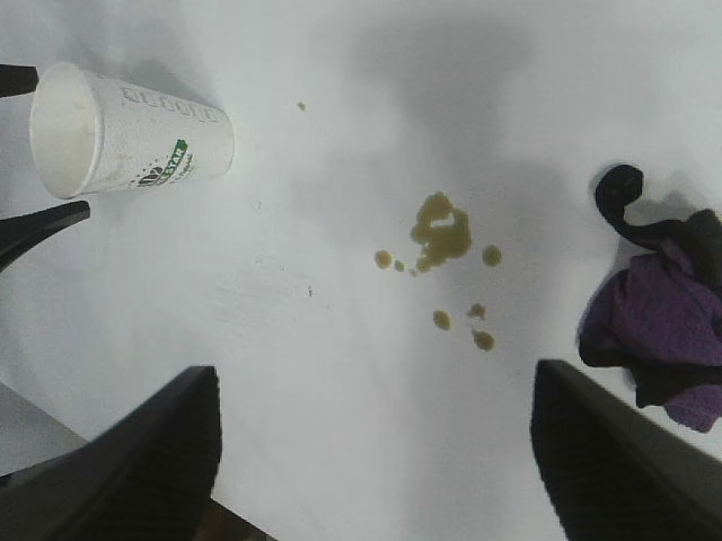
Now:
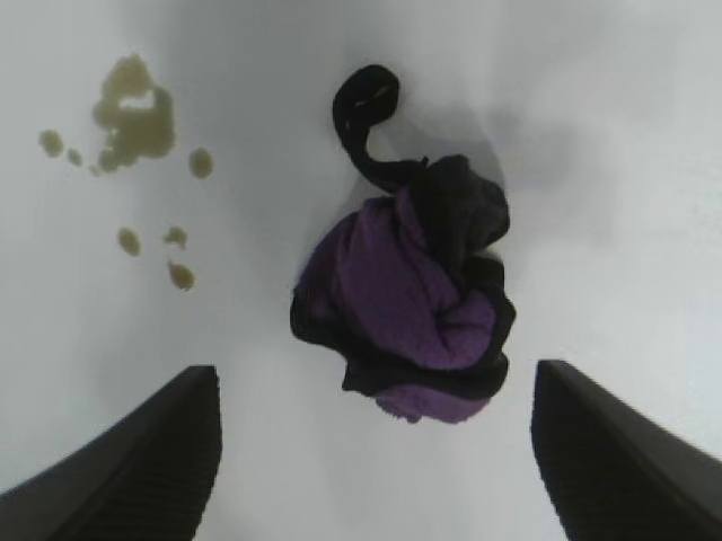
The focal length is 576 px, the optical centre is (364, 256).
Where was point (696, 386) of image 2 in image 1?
out of view
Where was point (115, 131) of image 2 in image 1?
[428, 243]
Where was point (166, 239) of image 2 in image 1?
[469, 314]
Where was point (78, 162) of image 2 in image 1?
[401, 269]
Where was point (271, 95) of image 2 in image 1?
[541, 200]
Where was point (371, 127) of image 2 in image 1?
[625, 207]
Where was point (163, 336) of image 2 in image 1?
[472, 389]
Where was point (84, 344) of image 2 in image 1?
[410, 402]
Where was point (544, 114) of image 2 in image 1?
out of view
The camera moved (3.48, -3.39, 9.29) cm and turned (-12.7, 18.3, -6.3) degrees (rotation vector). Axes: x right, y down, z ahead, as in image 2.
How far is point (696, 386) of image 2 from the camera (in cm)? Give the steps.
Same point in image 1: out of view, so can't triangulate
Depth ≈ 18.8 cm
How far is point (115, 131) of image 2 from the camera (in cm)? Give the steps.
Same point in image 1: (428, 243)
Lens distortion: small
With the camera's turn undone = (428, 243) rotated by (12.7, -18.3, 6.3) degrees = (249, 107)
Shift in x = 249 - 115 = 134 px
Pixels from centre = 249 - 364 = -115 px
Depth = (focal length × move right - pixels from centre × move ahead) / shift = (576 × 3.48 - (-115) × 9.29) / 134 = (2004.48 - (-1068.35)) / 134 = 3072.83 / 134 = 22.9 cm
